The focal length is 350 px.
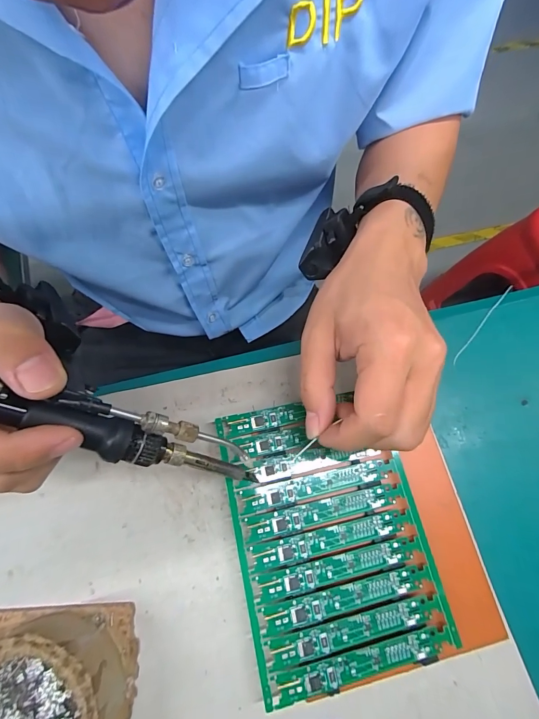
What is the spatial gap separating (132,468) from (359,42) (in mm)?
315

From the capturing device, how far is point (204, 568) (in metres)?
0.226

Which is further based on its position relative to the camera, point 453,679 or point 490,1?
point 490,1

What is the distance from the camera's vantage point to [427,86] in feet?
0.887

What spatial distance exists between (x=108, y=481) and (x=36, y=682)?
112mm

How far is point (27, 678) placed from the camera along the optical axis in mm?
200

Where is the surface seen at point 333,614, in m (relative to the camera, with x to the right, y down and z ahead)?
(0.039, 0.155, 0.209)

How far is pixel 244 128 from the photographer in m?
0.243

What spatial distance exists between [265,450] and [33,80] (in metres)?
0.255

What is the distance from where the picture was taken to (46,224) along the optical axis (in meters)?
0.281

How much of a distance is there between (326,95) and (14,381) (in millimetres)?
257

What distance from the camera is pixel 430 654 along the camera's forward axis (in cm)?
20.5

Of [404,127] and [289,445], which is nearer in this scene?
[289,445]

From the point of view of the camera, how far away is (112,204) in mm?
279

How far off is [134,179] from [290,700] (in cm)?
35.0

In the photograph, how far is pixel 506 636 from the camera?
0.218 metres

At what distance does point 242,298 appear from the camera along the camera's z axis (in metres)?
0.436

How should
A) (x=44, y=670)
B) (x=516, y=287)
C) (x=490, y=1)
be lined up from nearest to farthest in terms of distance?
1. (x=44, y=670)
2. (x=490, y=1)
3. (x=516, y=287)

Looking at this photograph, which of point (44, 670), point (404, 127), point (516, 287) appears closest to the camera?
point (44, 670)

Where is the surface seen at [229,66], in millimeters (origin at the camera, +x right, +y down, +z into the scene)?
(-24, -173, 206)

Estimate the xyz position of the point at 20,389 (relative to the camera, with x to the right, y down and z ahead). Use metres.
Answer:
(-0.103, 0.012, 0.143)

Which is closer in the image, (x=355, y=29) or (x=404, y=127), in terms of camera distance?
(x=355, y=29)

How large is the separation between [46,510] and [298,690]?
0.628 ft
